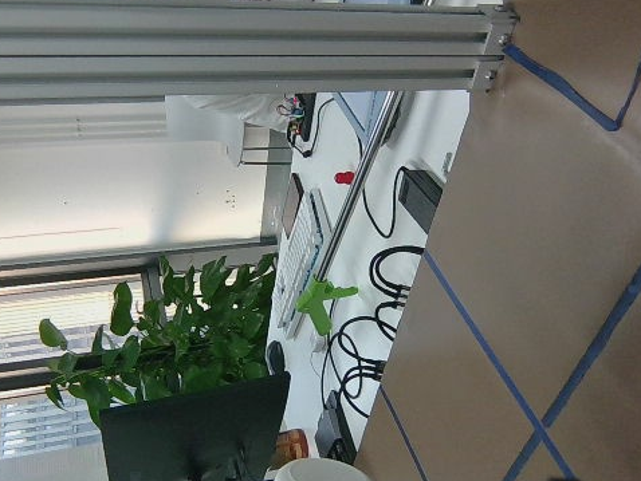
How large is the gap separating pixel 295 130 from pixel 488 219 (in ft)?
2.534

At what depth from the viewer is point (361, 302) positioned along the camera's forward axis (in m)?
1.093

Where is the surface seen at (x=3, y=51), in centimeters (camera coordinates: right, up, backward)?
(-20.4, 12.2, -40.1)

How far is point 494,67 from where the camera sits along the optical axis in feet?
1.737

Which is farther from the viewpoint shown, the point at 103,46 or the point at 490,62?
the point at 490,62

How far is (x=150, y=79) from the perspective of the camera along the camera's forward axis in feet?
1.460

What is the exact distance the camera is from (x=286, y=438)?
149.1cm

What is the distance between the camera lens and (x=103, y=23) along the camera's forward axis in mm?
413

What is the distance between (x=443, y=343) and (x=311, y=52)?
1.158 ft

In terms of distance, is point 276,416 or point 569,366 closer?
point 569,366

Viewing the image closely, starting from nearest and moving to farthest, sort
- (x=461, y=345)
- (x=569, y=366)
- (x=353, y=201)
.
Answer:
(x=569, y=366) < (x=461, y=345) < (x=353, y=201)

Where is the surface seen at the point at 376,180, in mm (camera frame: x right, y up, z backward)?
(86, 94, -978)

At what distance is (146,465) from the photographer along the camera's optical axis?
1.086 metres

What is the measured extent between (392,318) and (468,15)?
1.593 feet

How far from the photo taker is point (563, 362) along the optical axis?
1.630 feet

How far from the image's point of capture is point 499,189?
1.834ft

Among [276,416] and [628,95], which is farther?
[276,416]

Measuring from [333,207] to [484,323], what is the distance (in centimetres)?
59.9

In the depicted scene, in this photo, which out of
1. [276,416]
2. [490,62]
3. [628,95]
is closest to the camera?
[628,95]

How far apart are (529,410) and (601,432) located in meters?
0.087

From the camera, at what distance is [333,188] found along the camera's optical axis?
3.802 ft

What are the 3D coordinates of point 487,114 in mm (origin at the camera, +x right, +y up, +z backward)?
(148, 111, -563)

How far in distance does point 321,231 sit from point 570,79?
0.756 m
